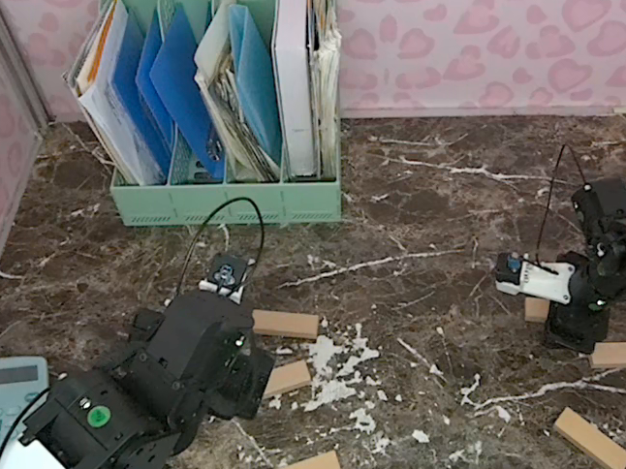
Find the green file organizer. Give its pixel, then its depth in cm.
(203, 95), 97.2 cm
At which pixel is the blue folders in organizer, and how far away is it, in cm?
(164, 93), 100.8 cm
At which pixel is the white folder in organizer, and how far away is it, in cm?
(294, 65), 96.1 cm
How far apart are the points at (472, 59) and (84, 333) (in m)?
0.725
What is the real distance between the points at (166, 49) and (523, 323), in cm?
62.2
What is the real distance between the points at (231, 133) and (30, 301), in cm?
36.7
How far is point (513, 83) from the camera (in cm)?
123.5
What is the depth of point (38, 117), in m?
1.242
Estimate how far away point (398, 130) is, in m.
1.218
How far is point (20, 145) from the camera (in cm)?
123.2
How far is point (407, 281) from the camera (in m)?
1.031
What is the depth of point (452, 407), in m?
0.912
